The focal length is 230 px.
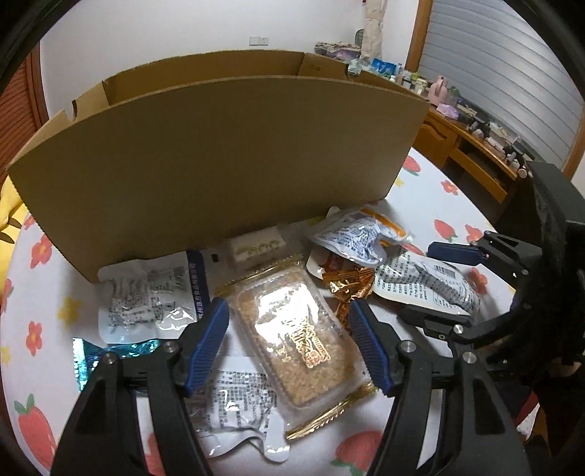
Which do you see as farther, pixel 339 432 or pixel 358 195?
pixel 358 195

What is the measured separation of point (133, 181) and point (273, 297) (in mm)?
100

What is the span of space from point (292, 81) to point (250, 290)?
11.5 cm

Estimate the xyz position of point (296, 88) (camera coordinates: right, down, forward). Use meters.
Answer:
(0.003, -0.076, 0.092)

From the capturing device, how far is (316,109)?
108 mm

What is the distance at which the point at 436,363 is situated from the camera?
0.065 m

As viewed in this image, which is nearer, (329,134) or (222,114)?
(222,114)

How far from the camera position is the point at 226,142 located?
0.102 m

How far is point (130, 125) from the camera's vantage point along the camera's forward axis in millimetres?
69

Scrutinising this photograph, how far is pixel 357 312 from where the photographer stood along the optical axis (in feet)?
0.332

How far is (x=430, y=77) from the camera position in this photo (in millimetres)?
1124

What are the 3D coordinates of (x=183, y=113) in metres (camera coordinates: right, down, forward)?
(-0.047, -0.057, 0.079)

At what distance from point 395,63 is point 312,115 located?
6.643 ft

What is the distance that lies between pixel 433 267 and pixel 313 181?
121mm

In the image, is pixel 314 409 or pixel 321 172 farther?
pixel 321 172

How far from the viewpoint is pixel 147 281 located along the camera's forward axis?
0.412 feet

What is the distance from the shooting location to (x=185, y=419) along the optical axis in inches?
1.73
